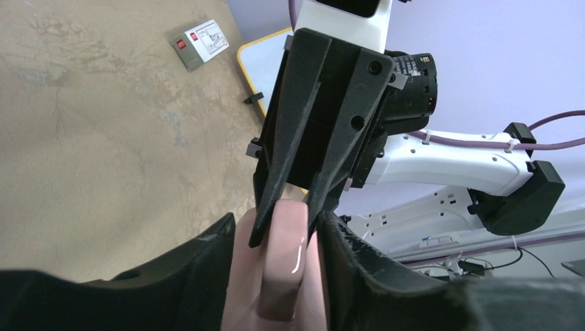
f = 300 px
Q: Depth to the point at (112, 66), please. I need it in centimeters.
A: 36.3 cm or so.
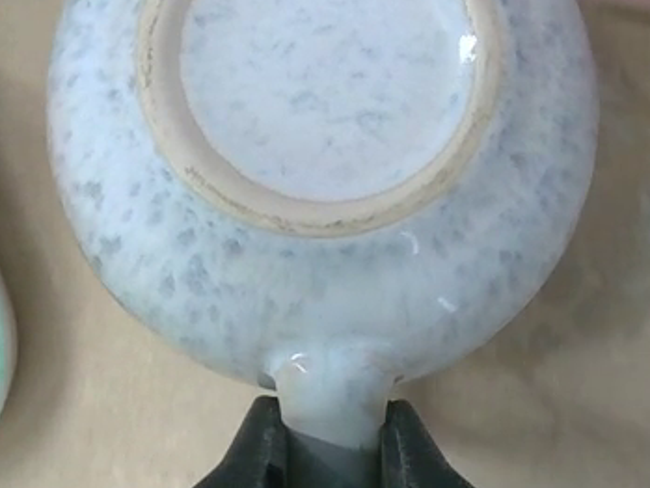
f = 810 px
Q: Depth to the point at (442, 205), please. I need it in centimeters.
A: 11.4 cm or so.
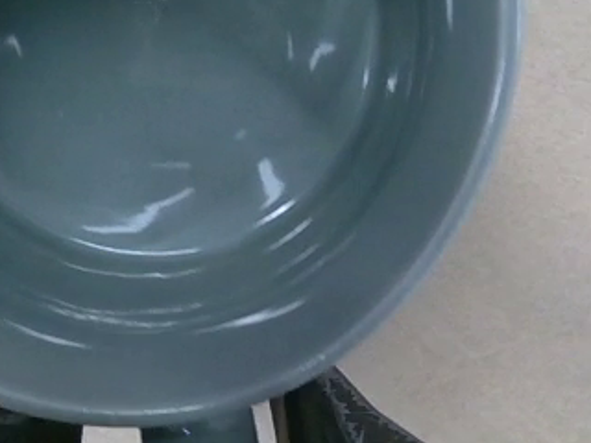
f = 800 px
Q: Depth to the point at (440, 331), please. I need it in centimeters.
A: 19.3 cm or so.
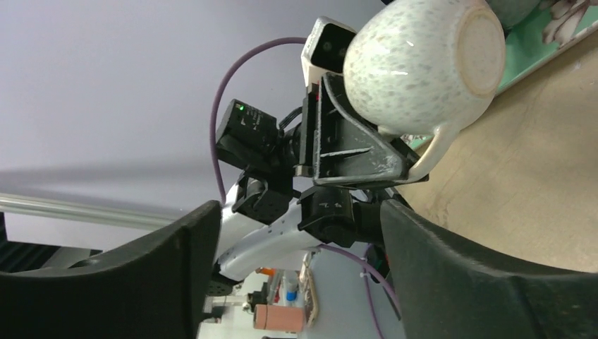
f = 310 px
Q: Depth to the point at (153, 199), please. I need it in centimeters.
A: 75.1 cm or so.
